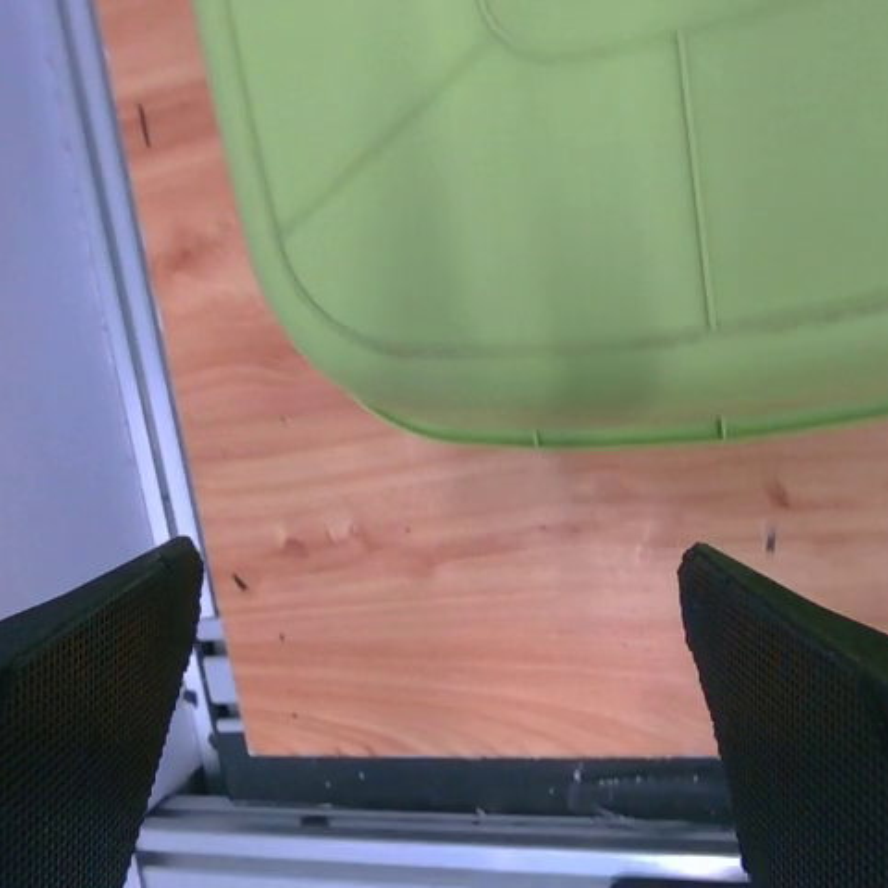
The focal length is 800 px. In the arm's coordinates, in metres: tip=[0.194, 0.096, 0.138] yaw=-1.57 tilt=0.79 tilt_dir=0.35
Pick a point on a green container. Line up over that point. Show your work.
Green container: at (637, 221)
Spot straight below the gripper: (570, 459)
Gap right in the picture: about 0.027 m
Gap up in the picture: about 0.066 m
Picture right, in the arm's axes = (cos(yaw), sin(yaw)) = (cos(-1.57), sin(-1.57)) = (0.001, -1.000)
Picture up, in the arm's axes = (-sin(yaw), cos(yaw)) = (1.000, 0.001)
Move = gap right * picture right + gap up * picture up = 0.027 * (0.001, -1.000) + 0.066 * (1.000, 0.001) = (0.066, -0.027) m
Goal = tip + move = (0.194, 0.096) + (0.066, -0.027) = (0.260, 0.069) m
Length of the move = sqrt(0.066^2 + (-0.027)^2) = 0.071 m
Lined up to begin with (within 0.02 m)? 0.071 >= 0.02, so no
